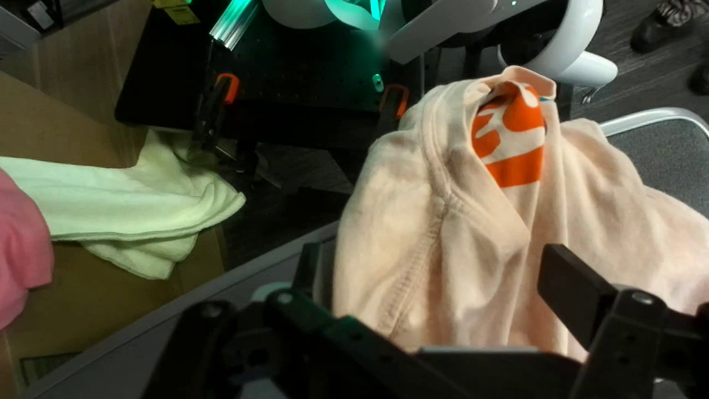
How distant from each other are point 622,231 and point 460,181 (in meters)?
0.07

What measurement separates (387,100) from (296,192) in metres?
0.97

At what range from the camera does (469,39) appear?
35.5cm

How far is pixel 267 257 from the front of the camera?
22.5 cm

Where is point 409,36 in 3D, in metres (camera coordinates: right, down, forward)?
(0.045, -0.140, 0.346)

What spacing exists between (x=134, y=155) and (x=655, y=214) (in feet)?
2.36

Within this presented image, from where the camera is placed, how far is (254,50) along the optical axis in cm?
54.6

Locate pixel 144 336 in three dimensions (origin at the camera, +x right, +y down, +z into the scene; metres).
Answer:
(-0.122, 0.077, 0.234)

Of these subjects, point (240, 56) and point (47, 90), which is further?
point (47, 90)

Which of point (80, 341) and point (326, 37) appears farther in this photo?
point (326, 37)

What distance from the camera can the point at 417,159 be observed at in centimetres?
18.2

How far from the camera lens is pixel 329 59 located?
517 millimetres

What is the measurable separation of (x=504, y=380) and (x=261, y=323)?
63mm

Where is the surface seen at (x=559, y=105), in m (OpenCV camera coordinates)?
(0.222, -0.105, 0.444)

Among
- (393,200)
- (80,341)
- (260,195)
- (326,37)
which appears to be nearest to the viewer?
(393,200)

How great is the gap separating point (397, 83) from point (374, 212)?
34.3 centimetres

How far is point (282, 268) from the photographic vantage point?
22.2 centimetres

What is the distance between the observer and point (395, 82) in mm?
484

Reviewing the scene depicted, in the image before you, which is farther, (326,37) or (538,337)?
(326,37)

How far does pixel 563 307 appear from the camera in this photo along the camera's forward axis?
142mm

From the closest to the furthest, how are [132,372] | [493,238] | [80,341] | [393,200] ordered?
1. [493,238]
2. [393,200]
3. [132,372]
4. [80,341]

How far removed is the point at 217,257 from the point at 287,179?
83.8cm

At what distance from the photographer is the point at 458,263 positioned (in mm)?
152
